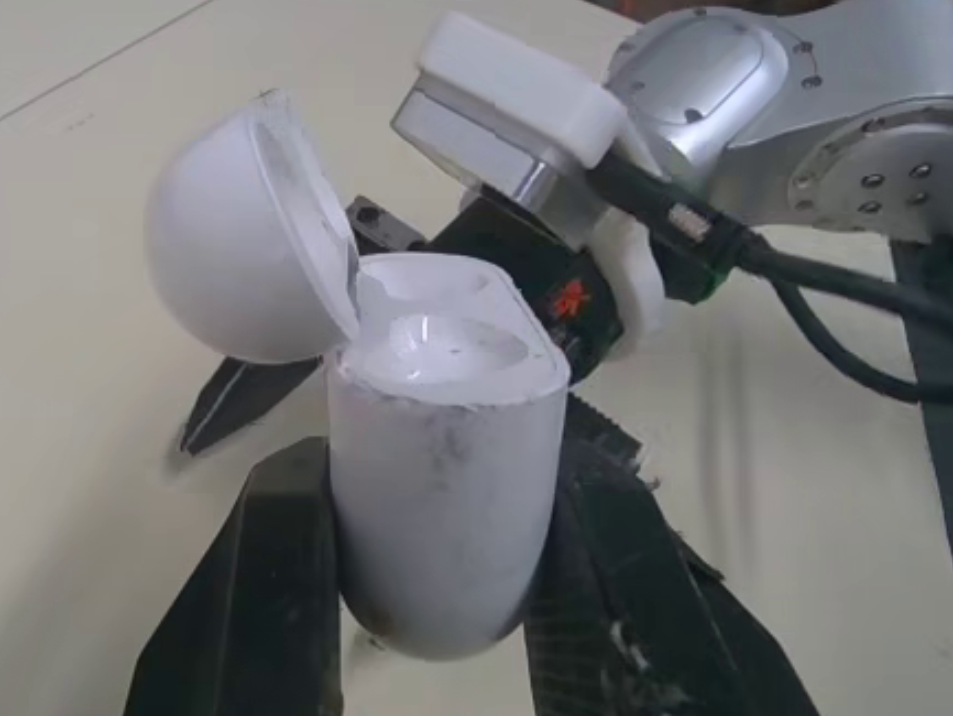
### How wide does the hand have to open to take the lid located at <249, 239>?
1.8 centimetres

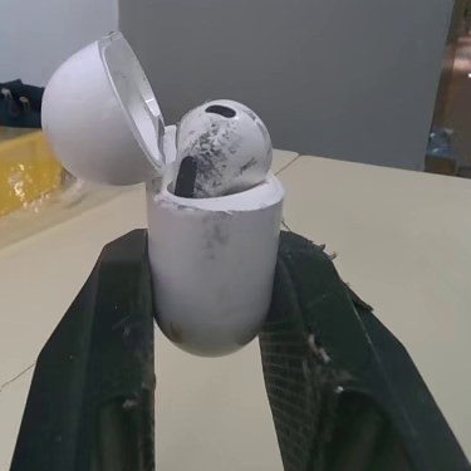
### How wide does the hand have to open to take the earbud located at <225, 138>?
1.4 centimetres

